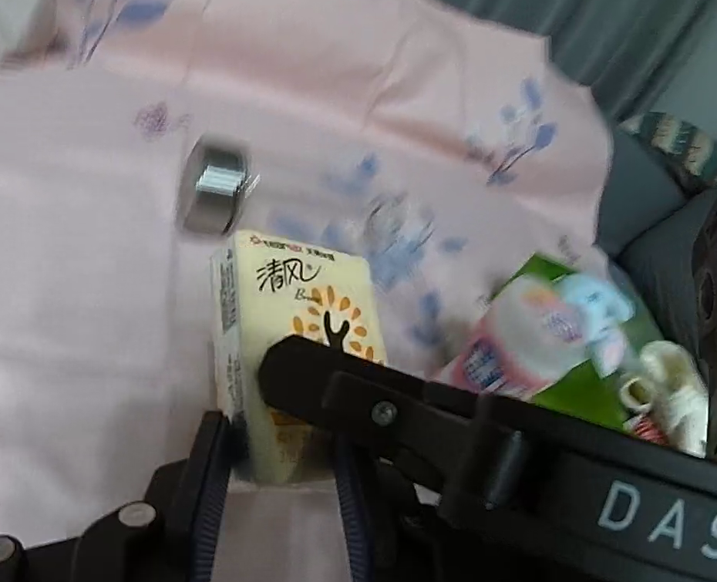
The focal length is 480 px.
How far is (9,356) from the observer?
19.4 centimetres

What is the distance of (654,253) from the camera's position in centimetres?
85.1

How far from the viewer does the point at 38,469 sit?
6.64 inches

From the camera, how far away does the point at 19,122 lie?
0.998 feet

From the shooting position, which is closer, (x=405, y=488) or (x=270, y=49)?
(x=405, y=488)

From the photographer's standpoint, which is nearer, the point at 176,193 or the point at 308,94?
the point at 176,193

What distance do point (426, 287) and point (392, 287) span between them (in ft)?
0.131

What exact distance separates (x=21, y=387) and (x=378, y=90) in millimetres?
558

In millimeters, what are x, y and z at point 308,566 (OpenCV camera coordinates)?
(-21, 137, 206)

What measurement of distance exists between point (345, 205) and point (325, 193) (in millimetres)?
22

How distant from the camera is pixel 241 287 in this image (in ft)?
0.409

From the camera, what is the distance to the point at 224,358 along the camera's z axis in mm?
127

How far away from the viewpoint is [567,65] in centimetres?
120.6

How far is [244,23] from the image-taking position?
49.3cm

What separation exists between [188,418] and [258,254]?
0.455 feet

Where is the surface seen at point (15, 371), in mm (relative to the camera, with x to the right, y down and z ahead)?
(-172, 40, 191)

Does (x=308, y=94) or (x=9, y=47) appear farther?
(x=308, y=94)

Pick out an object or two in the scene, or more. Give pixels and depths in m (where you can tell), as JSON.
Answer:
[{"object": "cream tissue pack", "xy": [289, 305], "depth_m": 0.130}, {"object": "glass bottle", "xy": [220, 190]}, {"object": "green box", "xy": [582, 375]}]
